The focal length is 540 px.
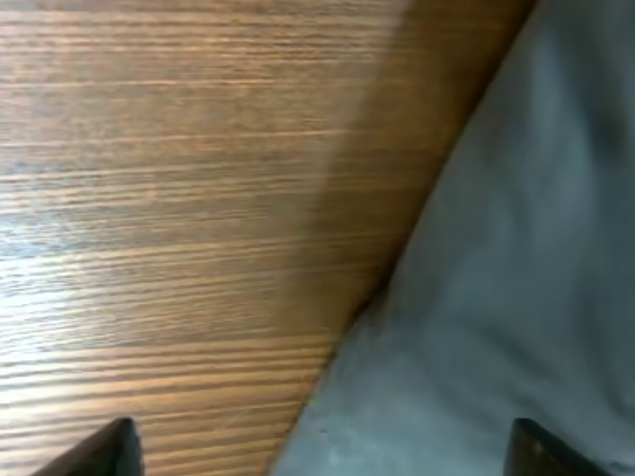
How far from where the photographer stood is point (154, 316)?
175 mm

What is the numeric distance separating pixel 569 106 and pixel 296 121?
3.29 inches

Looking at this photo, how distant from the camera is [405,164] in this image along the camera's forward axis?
16.8 cm

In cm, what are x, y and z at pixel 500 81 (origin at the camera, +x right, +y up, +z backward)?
(5.4, 4.6, -15.9)

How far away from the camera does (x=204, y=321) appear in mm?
181

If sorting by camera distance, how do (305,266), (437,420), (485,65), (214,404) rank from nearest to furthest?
(485,65), (305,266), (214,404), (437,420)

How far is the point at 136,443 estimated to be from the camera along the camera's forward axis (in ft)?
0.306

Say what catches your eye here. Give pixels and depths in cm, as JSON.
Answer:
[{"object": "grey cloth", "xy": [625, 255], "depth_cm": 20.0}]

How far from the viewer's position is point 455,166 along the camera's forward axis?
0.560 ft

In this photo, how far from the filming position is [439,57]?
15.3 centimetres

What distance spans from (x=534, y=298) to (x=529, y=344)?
23 mm

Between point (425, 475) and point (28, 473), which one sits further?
point (425, 475)

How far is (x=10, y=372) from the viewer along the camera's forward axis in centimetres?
17.4

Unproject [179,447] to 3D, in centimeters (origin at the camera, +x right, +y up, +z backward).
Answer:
(-5.4, -8.2, -20.8)

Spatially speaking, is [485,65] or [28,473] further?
[28,473]

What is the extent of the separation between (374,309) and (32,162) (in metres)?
0.118

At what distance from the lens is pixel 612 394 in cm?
24.1

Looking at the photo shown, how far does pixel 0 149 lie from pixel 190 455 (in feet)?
0.441
